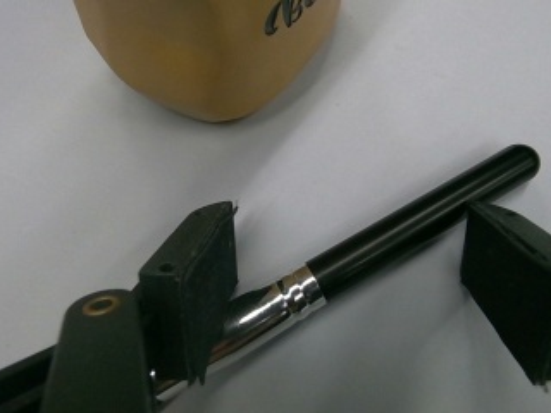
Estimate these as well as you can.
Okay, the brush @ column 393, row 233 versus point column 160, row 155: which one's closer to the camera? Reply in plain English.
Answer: Of the brush @ column 393, row 233 and point column 160, row 155, nearest the camera position is the brush @ column 393, row 233.
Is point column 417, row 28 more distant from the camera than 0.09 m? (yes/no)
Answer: yes
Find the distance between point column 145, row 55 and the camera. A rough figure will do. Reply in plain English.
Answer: From where the picture was taken, point column 145, row 55 is about 10 cm away.
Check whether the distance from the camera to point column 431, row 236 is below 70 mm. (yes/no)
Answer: no
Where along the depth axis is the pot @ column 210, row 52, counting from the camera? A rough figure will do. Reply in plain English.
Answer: From where the picture was taken, the pot @ column 210, row 52 is about 9 cm away.
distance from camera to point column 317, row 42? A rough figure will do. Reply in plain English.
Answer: The distance between the lens and point column 317, row 42 is 11 cm.
